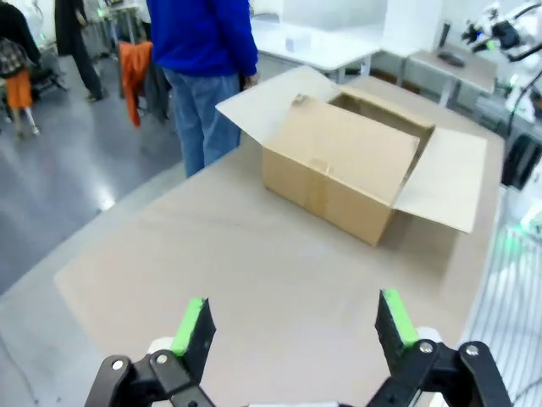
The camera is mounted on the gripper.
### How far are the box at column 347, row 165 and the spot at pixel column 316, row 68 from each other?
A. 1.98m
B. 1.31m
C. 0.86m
C.

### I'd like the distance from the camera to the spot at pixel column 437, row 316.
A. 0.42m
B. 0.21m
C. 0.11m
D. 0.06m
A.

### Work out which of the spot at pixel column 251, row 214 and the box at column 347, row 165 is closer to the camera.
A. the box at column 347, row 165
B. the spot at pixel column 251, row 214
A.

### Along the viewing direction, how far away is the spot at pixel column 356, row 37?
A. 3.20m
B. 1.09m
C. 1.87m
C.

